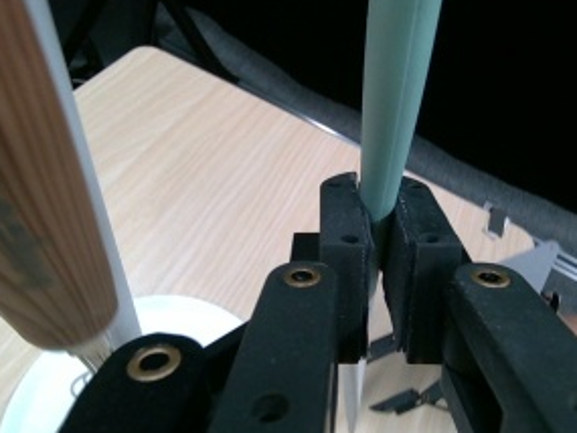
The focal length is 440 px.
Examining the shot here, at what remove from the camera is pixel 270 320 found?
6.7cm

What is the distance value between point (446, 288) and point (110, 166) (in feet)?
1.601

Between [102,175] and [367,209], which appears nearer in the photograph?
[367,209]

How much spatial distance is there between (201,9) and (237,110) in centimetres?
93.2

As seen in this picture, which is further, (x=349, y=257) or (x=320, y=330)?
(x=349, y=257)

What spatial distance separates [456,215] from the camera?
1.812 feet

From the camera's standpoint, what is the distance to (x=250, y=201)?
20.13 inches

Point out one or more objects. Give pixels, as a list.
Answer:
- spatula (399, 92)

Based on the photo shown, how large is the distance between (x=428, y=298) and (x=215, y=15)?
142.4 cm

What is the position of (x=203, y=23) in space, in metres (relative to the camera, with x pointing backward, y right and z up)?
(-1.380, -0.256, 0.593)

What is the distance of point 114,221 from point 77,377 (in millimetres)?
157

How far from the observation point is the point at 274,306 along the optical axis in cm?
7.0

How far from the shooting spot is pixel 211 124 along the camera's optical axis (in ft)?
1.867

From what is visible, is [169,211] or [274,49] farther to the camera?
[274,49]

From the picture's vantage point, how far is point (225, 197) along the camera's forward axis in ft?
1.671

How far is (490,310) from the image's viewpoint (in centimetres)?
6.4

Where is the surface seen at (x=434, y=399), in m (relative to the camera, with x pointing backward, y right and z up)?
(-0.336, 0.115, -0.145)

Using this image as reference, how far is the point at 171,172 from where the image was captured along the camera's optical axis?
1.693ft
